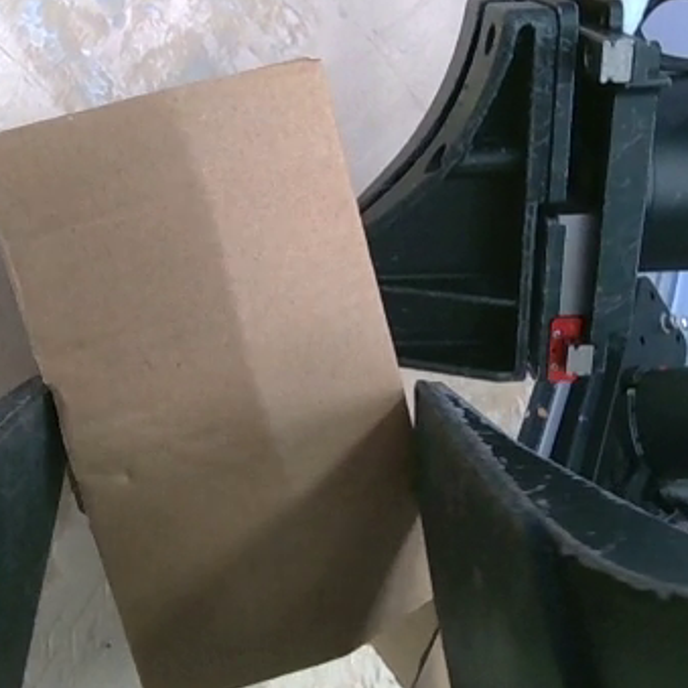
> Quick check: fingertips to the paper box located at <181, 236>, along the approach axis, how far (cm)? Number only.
0.8
